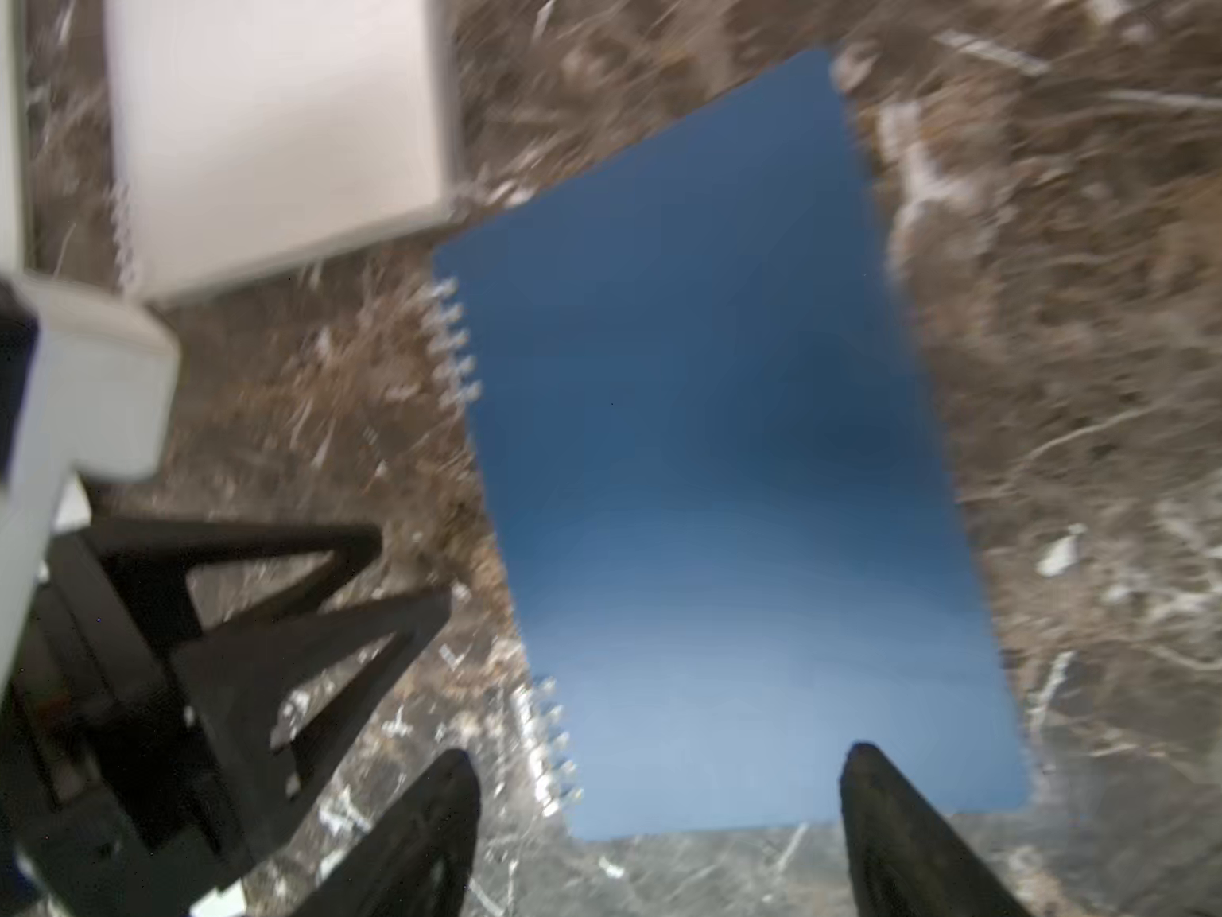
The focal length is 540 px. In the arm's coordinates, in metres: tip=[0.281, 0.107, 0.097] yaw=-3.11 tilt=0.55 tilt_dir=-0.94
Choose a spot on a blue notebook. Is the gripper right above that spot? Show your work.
Blue notebook: at (753, 614)
Spot straight below the gripper: (746, 630)
Offset right in the image ≈ 0.002 m
Offset up in the image ≈ 0.005 m
Image right, in the arm's axes = (cos(yaw), sin(yaw)) = (cos(-3.11), sin(-3.11)) = (-1.000, -0.032)
Image up, in the arm's axes = (-sin(yaw), cos(yaw)) = (0.032, -1.000)
Move = offset right · image right + offset up · image up = 0.002 · (-1.000, -0.032) + 0.005 · (0.032, -1.000) = (-0.002, -0.005) m
Target = tip + move = (0.281, 0.107) + (-0.002, -0.005) = (0.279, 0.102) m
Distance to move = √((-0.002)² + (-0.005)²) = 0.005 m
Lined up (within 0.02 m)? 0.005 < 0.02, so yes
